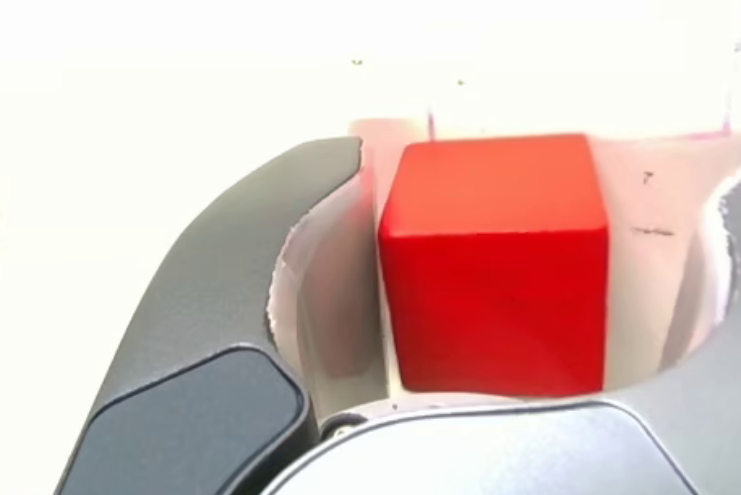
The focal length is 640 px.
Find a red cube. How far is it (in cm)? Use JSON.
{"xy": [493, 226], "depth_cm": 10.8}
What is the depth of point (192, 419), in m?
0.066
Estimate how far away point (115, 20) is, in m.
0.149
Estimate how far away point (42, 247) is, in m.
0.189
